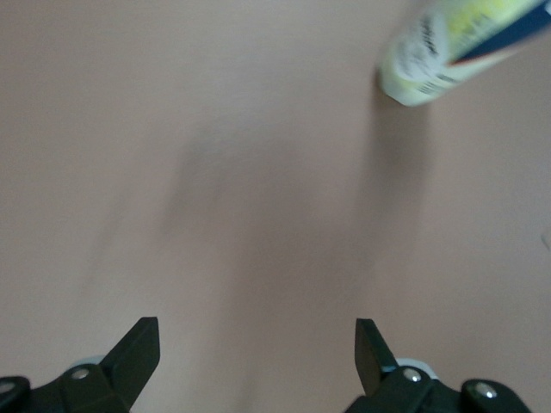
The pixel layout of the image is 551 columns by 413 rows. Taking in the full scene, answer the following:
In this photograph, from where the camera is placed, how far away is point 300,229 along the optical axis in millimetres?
332

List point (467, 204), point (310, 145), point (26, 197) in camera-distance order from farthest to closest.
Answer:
point (467, 204), point (310, 145), point (26, 197)

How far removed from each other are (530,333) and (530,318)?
1.7 cm

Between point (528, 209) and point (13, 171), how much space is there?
548mm

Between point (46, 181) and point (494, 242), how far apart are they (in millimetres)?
470

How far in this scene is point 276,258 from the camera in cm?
32.3

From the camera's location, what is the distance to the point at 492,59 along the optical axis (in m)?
0.275

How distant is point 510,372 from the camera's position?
38.0 centimetres

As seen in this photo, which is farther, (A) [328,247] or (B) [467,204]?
(B) [467,204]

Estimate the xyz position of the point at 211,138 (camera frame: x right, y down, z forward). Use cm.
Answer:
(-6.4, -6.8, 31.8)

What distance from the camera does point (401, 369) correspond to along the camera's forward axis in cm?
10.9

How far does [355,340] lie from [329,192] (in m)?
0.210

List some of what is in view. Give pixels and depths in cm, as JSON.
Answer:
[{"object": "cup", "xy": [448, 52], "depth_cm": 27.9}]

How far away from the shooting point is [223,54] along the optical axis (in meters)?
0.330

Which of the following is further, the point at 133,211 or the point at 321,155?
the point at 321,155

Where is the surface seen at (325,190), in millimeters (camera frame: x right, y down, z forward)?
(49, -20, 343)

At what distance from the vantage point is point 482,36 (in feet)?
0.834

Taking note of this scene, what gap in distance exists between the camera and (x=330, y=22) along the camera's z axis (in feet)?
1.197
